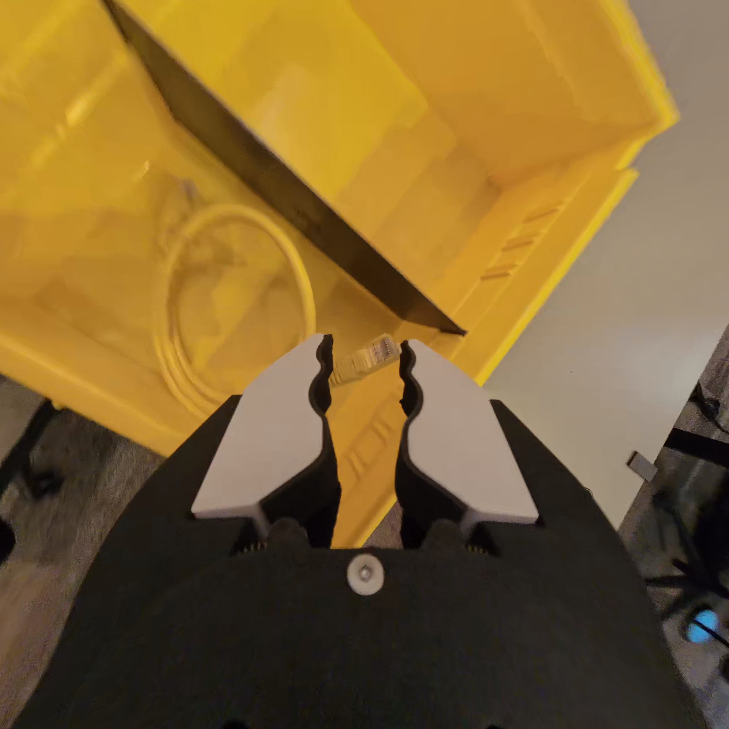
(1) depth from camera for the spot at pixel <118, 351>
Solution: Depth: 18.8 centimetres.
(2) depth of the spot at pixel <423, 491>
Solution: Depth: 6.9 centimetres.
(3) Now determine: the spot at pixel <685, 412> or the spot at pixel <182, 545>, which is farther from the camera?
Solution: The spot at pixel <685, 412> sits farther back.
